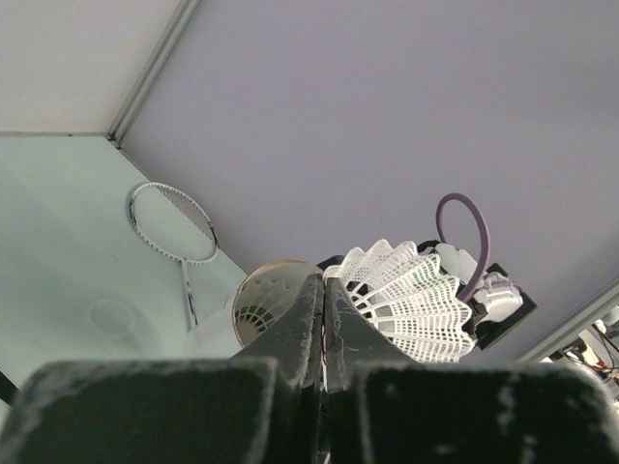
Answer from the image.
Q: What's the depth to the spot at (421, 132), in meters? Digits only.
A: 0.816
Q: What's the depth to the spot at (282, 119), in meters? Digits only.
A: 0.901
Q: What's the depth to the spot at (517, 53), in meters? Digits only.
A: 0.731
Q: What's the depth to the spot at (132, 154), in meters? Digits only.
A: 1.040
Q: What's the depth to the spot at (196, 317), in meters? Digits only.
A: 0.730
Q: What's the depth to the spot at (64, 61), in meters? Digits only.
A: 0.775
